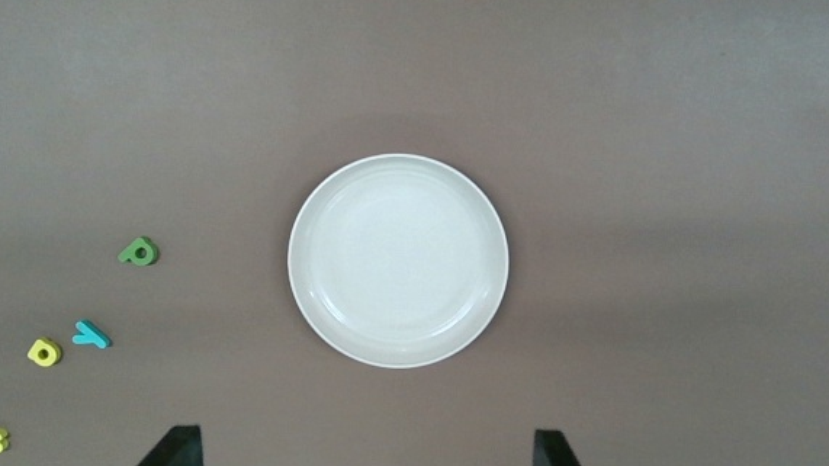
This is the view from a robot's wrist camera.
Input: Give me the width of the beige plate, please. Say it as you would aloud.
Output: one hundred ninety-nine millimetres
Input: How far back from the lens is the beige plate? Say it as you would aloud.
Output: five hundred twenty-six millimetres
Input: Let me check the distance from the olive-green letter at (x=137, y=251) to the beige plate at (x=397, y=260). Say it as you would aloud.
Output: two hundred forty-six millimetres
